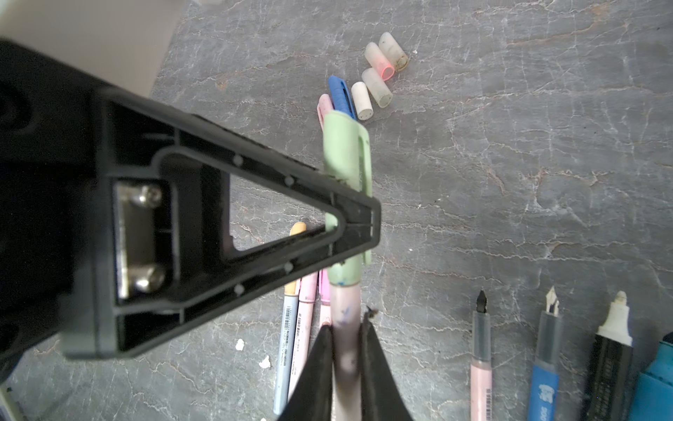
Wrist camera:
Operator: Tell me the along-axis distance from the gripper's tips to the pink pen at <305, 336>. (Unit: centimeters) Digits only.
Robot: 6.2
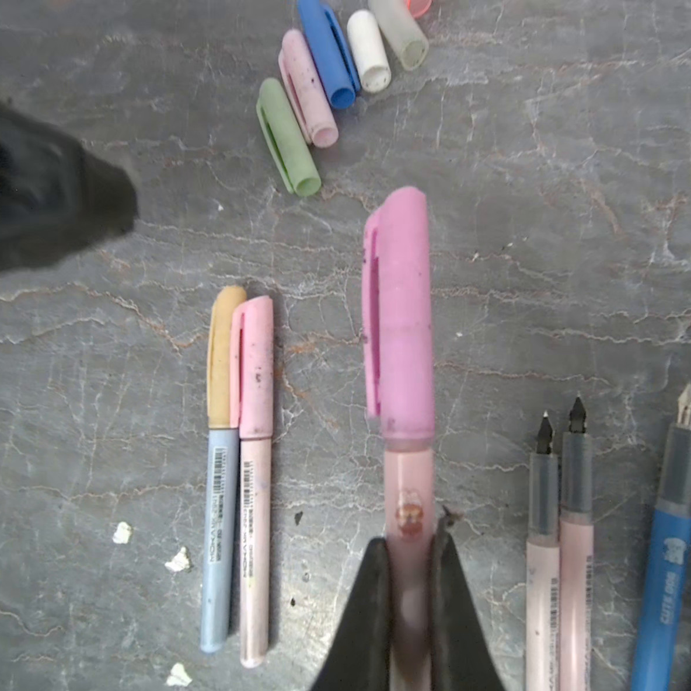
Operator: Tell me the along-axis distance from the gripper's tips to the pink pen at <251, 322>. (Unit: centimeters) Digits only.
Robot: 9.4
